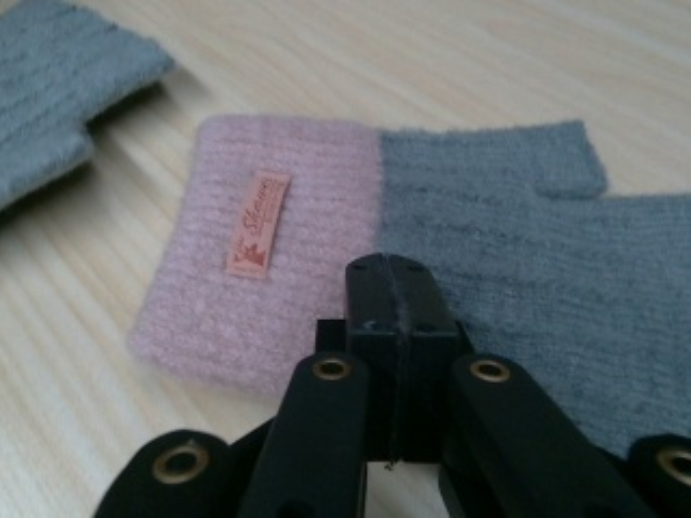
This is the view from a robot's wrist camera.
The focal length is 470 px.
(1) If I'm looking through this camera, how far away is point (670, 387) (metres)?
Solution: About 0.109 metres from the camera.
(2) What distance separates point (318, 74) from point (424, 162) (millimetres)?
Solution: Looks like 59 millimetres.
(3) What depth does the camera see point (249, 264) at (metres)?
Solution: Its depth is about 0.115 metres.
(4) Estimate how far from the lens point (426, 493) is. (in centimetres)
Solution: Around 10.1 centimetres.
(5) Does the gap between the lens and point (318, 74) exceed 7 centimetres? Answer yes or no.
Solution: yes
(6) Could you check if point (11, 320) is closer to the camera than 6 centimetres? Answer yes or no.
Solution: no
